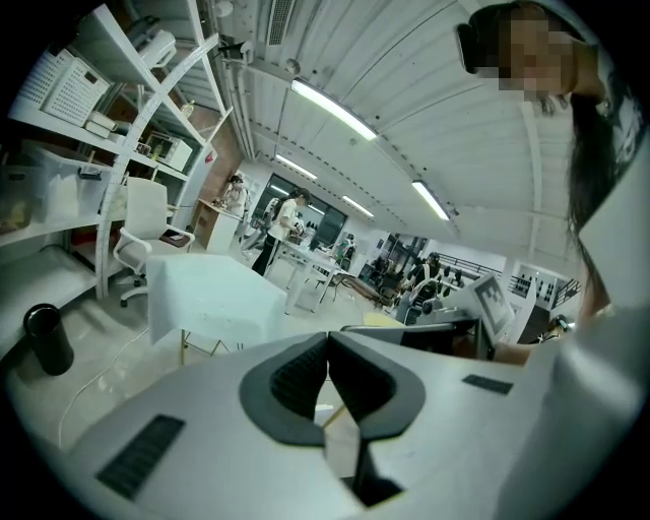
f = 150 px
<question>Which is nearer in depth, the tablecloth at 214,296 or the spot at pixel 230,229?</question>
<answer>The tablecloth at 214,296.</answer>
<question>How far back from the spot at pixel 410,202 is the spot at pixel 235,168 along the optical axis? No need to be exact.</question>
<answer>0.6 m.</answer>
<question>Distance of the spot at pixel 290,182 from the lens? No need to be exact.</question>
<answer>4.5 m.</answer>
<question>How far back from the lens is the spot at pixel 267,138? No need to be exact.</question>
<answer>2.9 m.</answer>
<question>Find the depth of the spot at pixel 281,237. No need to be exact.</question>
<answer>1.9 m.</answer>
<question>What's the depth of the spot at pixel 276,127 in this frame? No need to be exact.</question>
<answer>2.7 m.</answer>
